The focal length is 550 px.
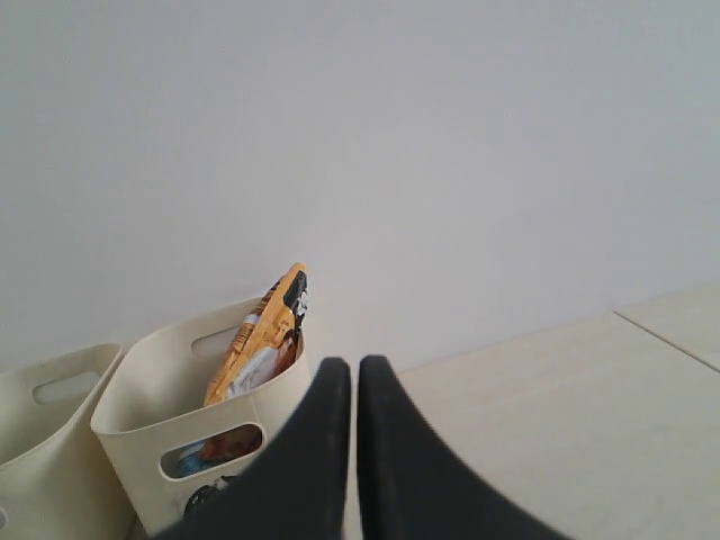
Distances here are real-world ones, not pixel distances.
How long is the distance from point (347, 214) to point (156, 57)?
0.252 meters

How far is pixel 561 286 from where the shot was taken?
678mm

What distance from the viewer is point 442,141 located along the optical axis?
0.615 meters

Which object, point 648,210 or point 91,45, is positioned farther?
point 648,210

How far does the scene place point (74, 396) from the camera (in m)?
0.649

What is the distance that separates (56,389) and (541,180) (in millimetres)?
609

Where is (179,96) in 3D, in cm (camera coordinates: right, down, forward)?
(-18.4, -15.5, 57.3)

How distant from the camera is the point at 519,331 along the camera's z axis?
688 millimetres

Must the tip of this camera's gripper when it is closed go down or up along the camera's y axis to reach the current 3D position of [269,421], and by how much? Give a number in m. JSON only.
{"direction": "down", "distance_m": 0.101}

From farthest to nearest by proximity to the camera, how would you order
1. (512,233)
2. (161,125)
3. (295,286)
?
(512,233)
(161,125)
(295,286)

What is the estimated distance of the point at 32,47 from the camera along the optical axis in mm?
547

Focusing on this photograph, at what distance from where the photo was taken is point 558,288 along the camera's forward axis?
26.71 inches

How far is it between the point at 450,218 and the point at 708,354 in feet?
0.948

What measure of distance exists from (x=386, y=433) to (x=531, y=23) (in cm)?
60.0

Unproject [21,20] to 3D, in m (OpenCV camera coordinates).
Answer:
(-0.325, -0.218, 0.540)

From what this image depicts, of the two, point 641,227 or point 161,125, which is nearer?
point 161,125

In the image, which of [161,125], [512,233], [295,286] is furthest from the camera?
[512,233]

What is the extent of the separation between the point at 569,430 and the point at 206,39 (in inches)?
20.00

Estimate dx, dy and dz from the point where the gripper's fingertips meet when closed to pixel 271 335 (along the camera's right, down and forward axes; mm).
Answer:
(-73, 43, 347)

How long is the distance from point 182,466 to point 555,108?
0.517 m

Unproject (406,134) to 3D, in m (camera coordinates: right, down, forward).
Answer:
(0.053, -0.123, 0.608)

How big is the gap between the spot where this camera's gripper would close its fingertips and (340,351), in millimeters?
556

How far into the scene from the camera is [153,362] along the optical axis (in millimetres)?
609

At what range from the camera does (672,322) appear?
63.2 centimetres

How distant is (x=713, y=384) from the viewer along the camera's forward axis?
1.659ft

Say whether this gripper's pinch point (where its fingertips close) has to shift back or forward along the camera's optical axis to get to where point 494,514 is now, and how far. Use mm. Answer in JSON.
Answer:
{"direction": "back", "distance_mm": 56}
